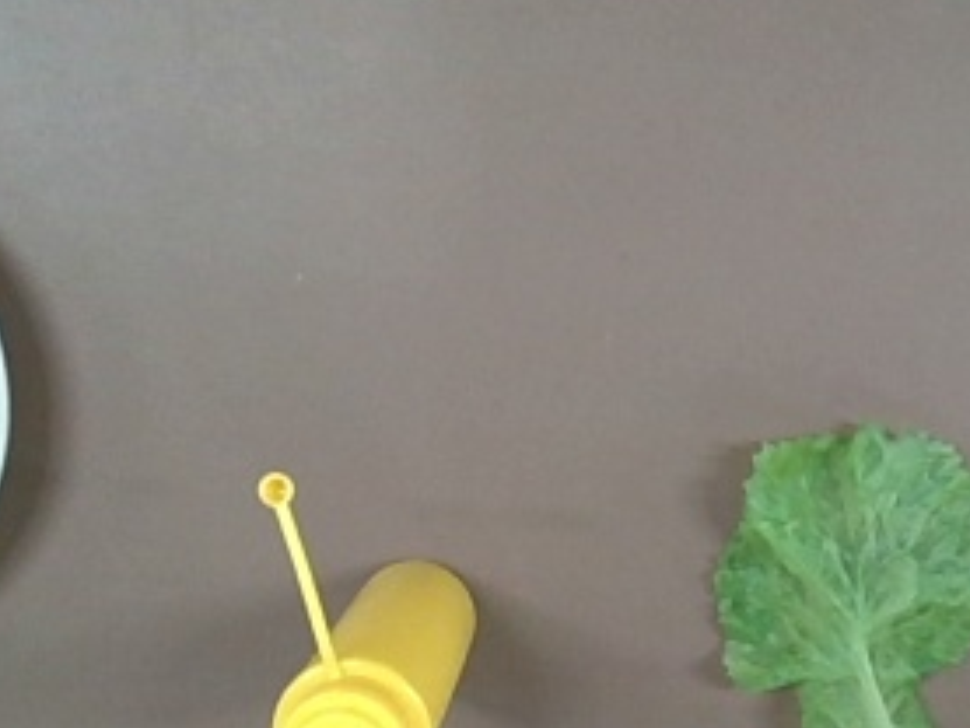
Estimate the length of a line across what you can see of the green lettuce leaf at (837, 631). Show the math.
Physical span ≈ 10.0 cm
Endpoints: (720, 608), (964, 657)
Span in pixels = sqrt((964 - 720)^2 + (657 - 608)^2) = 249 px
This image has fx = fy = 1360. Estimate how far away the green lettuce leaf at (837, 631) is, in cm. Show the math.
Distance from the camera = focal length * physical span / span in pixels = 1360 * 10.0 / 249 = 54.6 cm
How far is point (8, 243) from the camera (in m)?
0.520
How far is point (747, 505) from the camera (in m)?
0.520
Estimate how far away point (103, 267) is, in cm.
52.2
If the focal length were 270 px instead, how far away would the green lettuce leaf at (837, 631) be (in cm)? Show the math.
Distance from the camera = focal length * physical span / span in pixels = 270 * 10.0 / 249 = 10.8 cm
